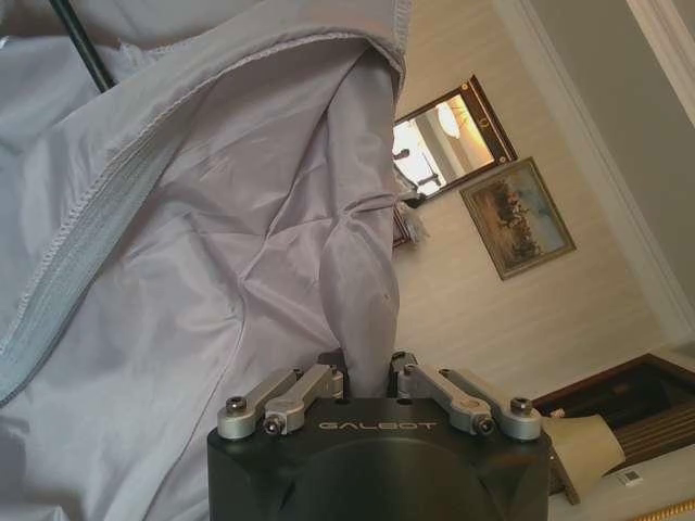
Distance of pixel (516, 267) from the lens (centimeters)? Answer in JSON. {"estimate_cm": 343.5}
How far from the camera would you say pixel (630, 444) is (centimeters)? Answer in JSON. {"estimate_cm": 234.3}
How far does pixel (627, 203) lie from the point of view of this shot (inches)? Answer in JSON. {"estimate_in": 129.4}
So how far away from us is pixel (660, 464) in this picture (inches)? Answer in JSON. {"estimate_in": 83.7}
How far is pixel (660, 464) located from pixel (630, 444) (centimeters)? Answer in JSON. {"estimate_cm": 21.8}
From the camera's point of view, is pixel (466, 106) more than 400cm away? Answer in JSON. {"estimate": false}
